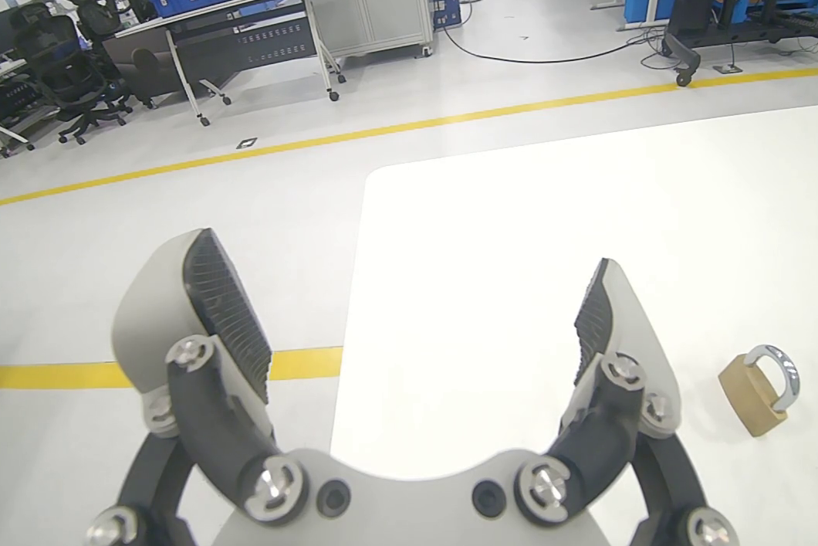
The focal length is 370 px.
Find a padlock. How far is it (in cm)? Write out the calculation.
Location: (757, 392)
Edges: (743, 354), (784, 419)
Size in the image = sqrt((784 - 743)^2 + (419 - 354)^2) = 77 px
Physical size ≈ 4.4 cm
Depth = focal length * physical size / size in the image = 370 * 4.4 / 77 = 21.1 cm
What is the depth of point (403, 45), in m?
3.131
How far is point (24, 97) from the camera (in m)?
2.954
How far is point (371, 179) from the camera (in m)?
0.510
